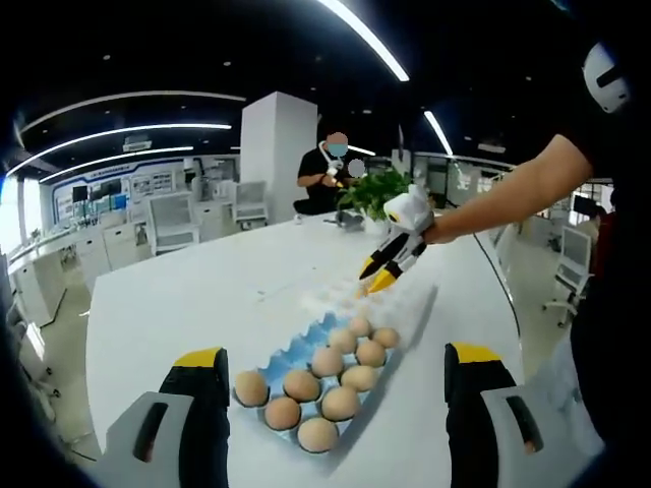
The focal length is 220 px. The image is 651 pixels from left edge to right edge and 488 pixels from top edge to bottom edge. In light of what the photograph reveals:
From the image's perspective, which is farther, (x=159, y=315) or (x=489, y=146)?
(x=489, y=146)

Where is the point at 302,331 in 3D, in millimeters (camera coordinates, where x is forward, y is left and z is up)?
(373, 57, -154)

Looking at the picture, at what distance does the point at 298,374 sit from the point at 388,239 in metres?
0.30

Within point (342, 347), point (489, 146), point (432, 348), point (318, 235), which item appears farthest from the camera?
point (489, 146)

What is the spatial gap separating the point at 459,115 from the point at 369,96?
6.440ft

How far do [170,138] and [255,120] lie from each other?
3.32 m

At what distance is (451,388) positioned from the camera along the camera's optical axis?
0.233 ft

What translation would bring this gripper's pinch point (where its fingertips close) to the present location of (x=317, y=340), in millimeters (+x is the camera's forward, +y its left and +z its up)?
(200, 23, -97)

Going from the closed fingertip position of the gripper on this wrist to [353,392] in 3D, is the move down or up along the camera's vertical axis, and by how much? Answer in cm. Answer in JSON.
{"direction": "down", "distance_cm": 11.4}

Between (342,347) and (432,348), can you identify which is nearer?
(342,347)

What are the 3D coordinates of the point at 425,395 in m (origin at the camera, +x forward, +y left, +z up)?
(0.229, -0.128, -0.207)

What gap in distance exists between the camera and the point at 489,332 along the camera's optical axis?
33.3 centimetres

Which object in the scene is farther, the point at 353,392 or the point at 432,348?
the point at 432,348

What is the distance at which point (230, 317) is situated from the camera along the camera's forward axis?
0.40 metres

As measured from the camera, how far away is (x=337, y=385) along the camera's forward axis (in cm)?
22.3

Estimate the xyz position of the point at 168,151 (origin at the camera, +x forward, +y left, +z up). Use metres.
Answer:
(4.388, 4.749, 2.752)

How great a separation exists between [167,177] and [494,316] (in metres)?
7.82

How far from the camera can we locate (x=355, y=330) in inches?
12.62

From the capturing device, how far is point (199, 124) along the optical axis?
3.72 meters

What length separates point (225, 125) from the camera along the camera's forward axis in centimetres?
415.1

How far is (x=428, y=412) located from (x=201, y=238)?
2438mm

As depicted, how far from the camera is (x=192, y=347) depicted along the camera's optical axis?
296mm

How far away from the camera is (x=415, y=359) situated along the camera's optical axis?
301mm

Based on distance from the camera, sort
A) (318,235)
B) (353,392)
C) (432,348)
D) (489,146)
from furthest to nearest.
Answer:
(489,146) > (318,235) > (432,348) > (353,392)

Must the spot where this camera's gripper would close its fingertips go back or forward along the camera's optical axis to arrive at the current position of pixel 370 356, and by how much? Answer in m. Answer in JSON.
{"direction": "forward", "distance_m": 0.139}

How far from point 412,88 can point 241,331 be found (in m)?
4.14

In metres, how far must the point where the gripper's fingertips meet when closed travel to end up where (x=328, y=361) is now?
0.15
